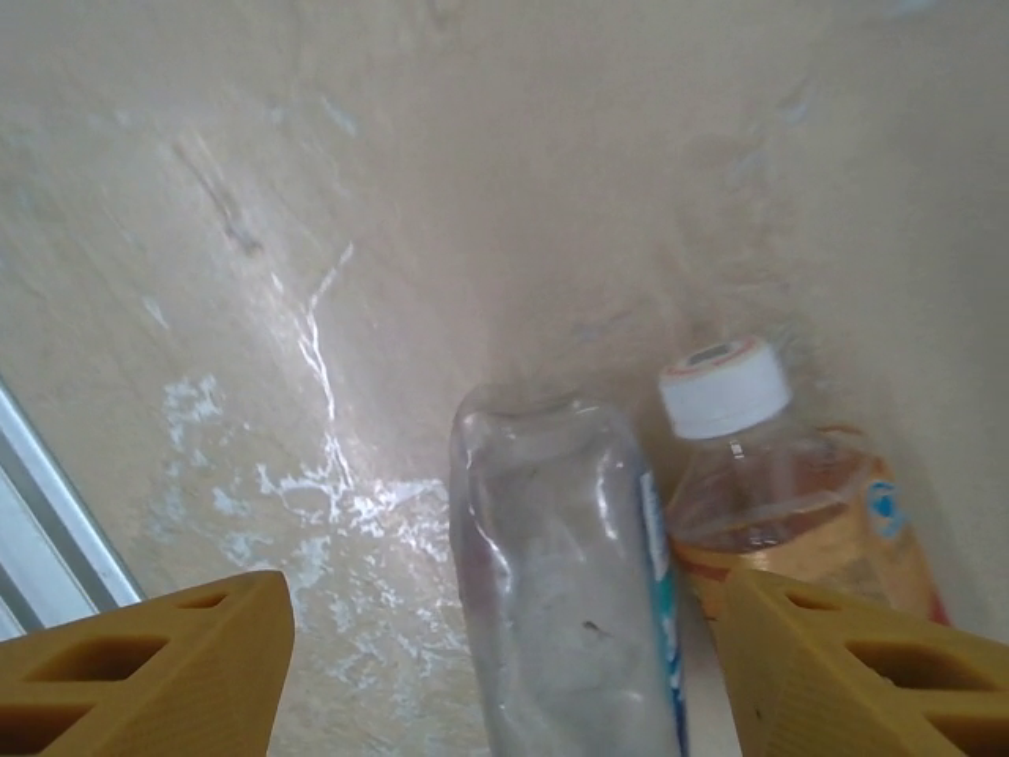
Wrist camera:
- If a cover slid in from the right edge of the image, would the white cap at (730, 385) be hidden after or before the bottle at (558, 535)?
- Before
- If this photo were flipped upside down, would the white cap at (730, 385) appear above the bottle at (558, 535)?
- No
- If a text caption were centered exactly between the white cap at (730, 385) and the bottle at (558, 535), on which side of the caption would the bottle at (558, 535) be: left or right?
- Left
